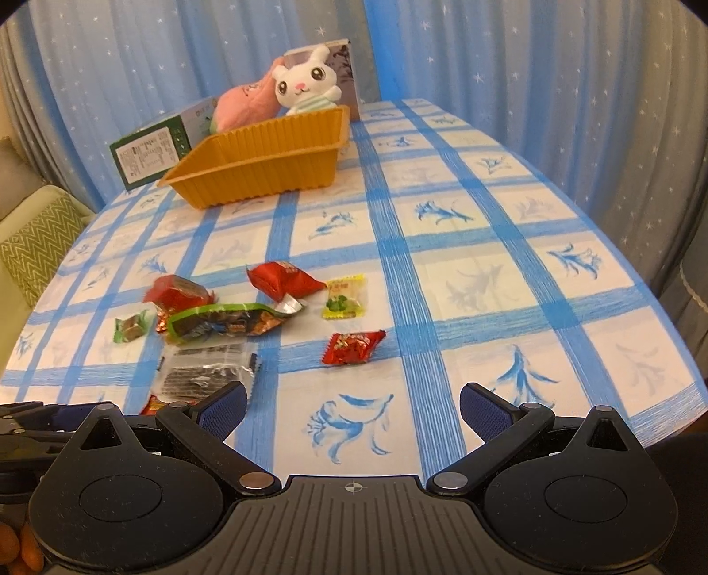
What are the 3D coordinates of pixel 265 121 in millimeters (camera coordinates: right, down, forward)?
(-154, -324, 505)

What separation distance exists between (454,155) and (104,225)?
651 millimetres

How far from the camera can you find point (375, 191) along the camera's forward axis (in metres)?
0.397

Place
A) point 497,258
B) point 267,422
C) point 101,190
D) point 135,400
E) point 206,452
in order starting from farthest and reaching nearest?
point 101,190 → point 497,258 → point 135,400 → point 267,422 → point 206,452

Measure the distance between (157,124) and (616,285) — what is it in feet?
2.611

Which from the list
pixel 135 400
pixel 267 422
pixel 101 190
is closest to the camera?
pixel 267 422

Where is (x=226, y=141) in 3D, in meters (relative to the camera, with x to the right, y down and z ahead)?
(-0.229, -0.298, 0.517)

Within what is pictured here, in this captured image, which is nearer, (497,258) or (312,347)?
(312,347)

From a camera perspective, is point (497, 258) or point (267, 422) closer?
point (267, 422)

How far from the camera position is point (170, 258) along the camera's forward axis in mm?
372

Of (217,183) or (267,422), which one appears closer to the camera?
(267,422)

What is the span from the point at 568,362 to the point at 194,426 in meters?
0.230

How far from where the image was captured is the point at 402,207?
362 mm

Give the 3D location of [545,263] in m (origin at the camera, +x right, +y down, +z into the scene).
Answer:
(0.178, -0.039, 0.267)

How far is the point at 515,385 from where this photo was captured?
196 mm

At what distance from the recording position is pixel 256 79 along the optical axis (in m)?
0.773

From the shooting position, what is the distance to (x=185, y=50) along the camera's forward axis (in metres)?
0.680

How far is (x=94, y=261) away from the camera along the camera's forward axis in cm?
41.6

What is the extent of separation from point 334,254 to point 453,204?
5.99 inches

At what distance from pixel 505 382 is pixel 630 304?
15.2cm

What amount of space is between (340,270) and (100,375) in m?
0.265

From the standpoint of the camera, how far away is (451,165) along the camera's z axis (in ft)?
1.388

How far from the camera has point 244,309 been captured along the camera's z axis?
0.805 feet
